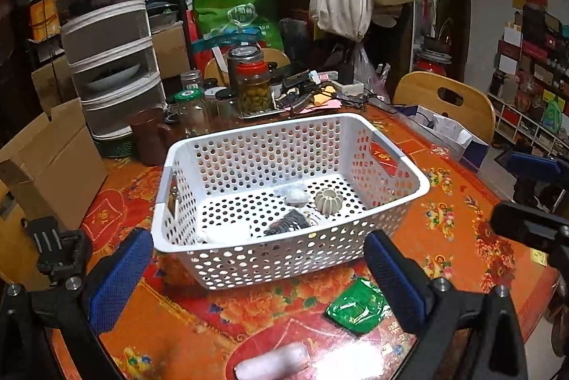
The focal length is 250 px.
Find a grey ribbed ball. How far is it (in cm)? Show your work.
Position in the image: (328, 202)
Endpoints: (316, 192), (338, 211)
Size in pixels = √((338 − 316)² + (211 − 192)²) = 29 px
Real size ≈ 4.8 cm
Depth = focal length × real size ÷ size in pixels = 250 × 4.8 ÷ 29 = 41.4 cm
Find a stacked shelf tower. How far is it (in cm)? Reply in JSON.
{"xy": [107, 35], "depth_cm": 44.0}
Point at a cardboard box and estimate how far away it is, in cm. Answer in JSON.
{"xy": [50, 169], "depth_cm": 33.0}
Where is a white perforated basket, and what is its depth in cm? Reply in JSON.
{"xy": [184, 161], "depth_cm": 38.2}
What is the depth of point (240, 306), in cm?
28.5
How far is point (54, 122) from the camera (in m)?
0.351
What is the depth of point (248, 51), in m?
0.661
